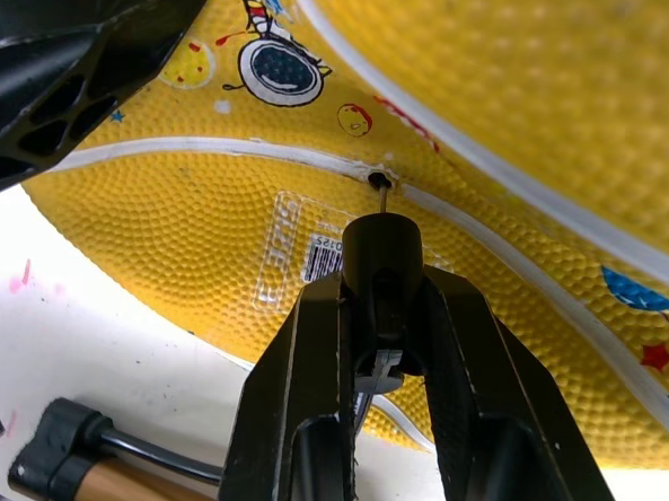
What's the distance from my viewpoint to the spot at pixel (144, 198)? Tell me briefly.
It's about 0.115 m away.
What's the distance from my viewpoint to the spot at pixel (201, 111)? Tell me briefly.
It's about 0.102 m away.
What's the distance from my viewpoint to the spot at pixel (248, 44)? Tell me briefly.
It's about 0.088 m away.
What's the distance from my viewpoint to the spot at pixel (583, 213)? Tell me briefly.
It's about 0.055 m away.
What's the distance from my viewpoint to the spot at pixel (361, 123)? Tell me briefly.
It's about 0.100 m away.
